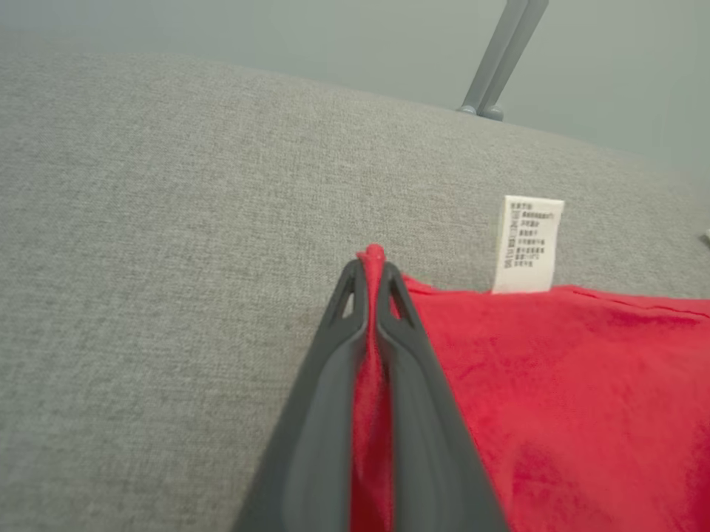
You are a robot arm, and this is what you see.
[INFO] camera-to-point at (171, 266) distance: 12.6 cm
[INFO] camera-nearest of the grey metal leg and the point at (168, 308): the point at (168, 308)
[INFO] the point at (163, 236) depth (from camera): 13.3 cm
